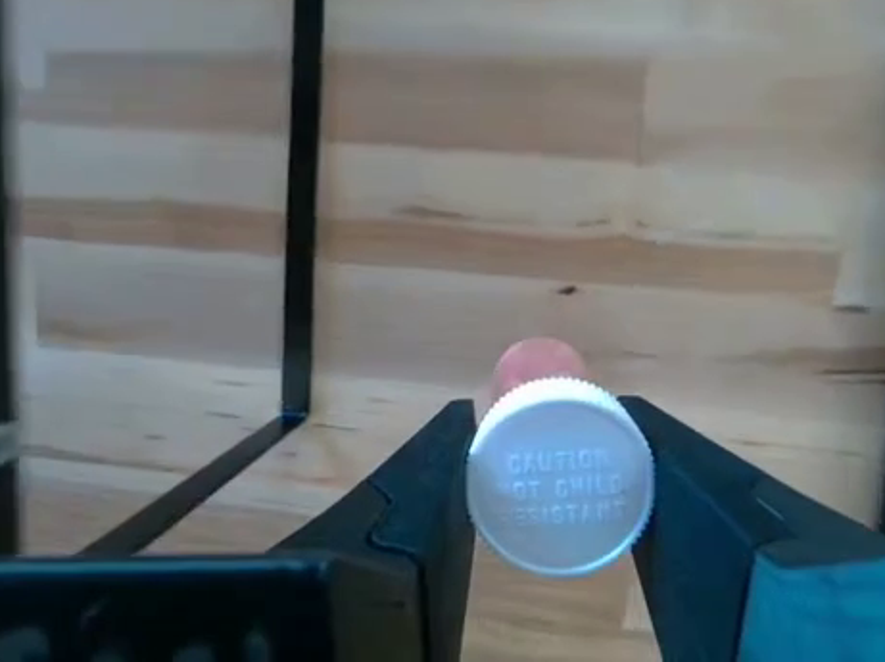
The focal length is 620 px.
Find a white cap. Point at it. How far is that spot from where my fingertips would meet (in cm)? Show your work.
Where the fingertips would meet: pixel (552, 425), depth: about 10.9 cm
White cap: pixel (559, 457), depth: about 8.4 cm
Forward = object depth - fingertip depth = 8.4 - 10.9 = -2.5 cm
Right of the fingertips: about -0.1 cm
Down from the fingertips: about 0.0 cm
Distance = sqrt(forward^2 + right^2 + down^2) = sqrt((-2.5)^2 + (-0.1)^2 + 0.0^2) = 2.5 cm
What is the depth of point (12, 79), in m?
0.241
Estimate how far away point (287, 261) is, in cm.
24.1
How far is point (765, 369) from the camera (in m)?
0.235
